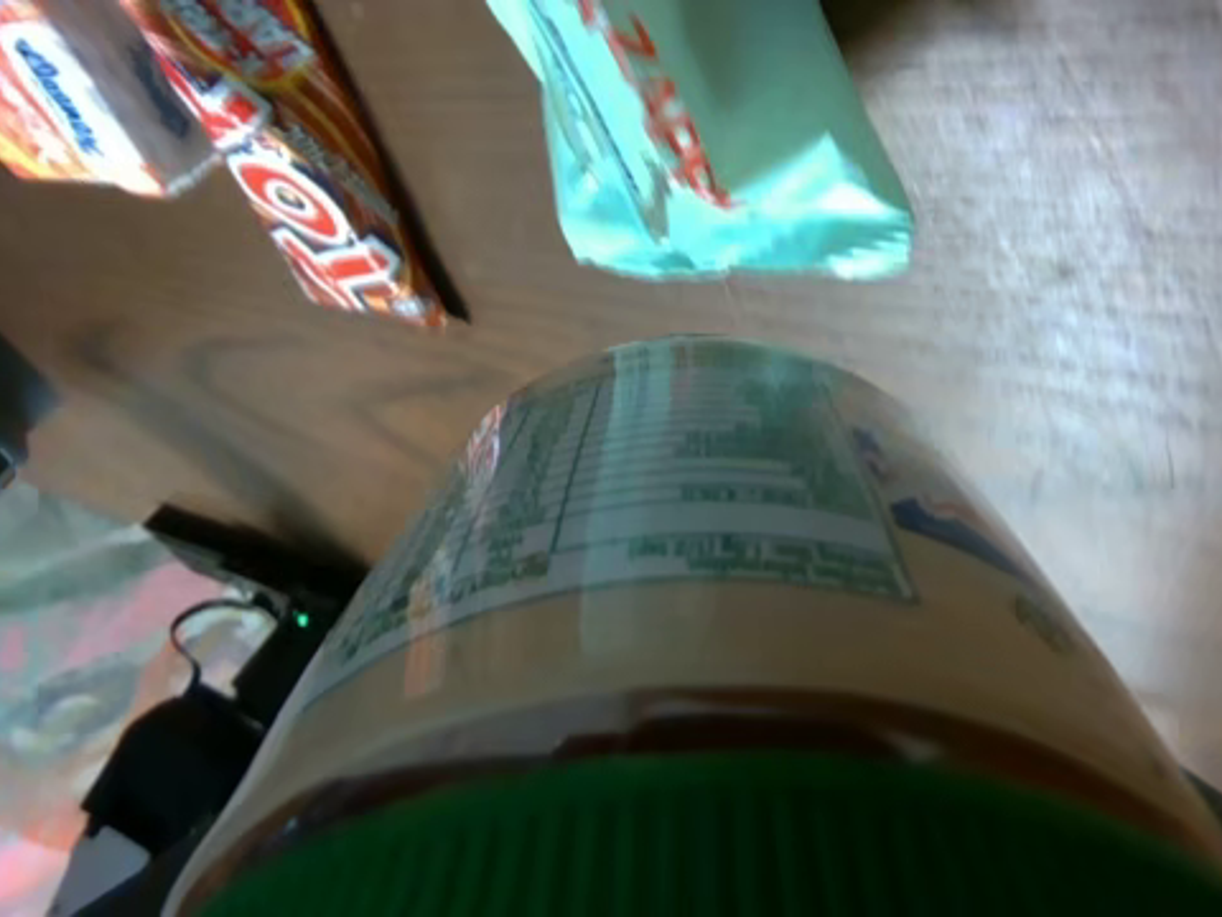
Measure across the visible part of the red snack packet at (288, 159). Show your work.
Physical size ≈ 3.5 cm
Endpoints: (240, 187), (361, 119)
Size in the image = √((361 − 240)² + (187 − 119)²) = 139 px
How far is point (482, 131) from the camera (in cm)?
19.3
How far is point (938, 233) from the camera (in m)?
0.16
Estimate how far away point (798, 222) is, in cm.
13.0
